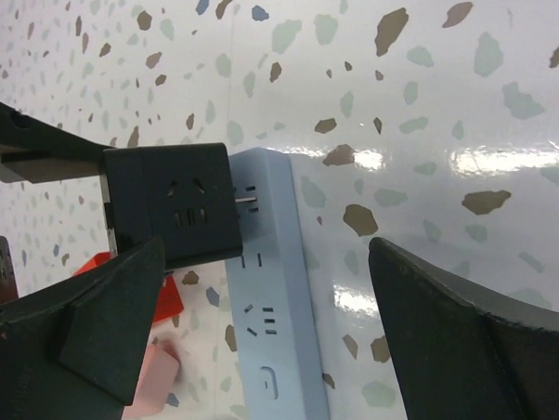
**Looking from the gripper camera, is the small pink block at (150, 383) or the light blue power strip the one closer to the fingertips?**
the light blue power strip

**Could you check if the light blue power strip is to the left or right of the cube at (174, 206) in this image?**
right

**Down or up: in the picture, where is the cube at (174, 206) compared with the light blue power strip?**
up

**Is the small pink block at (150, 383) at a larger or smaller distance from the camera than the cube at (174, 206)? Say farther or closer.**
farther

